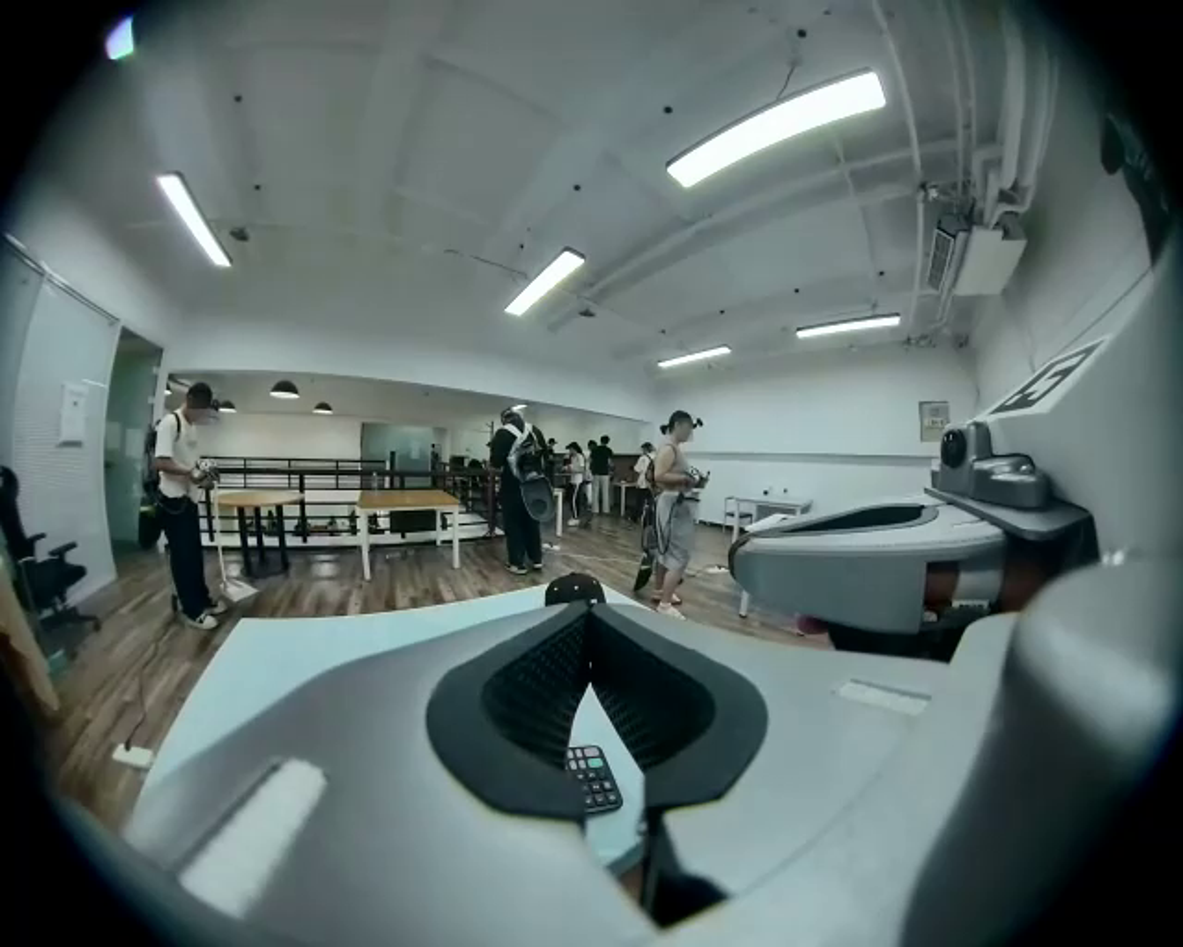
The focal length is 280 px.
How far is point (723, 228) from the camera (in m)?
1.99
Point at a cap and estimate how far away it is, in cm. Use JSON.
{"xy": [577, 589], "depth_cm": 74.8}
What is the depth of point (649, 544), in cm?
218.6
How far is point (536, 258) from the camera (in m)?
2.82
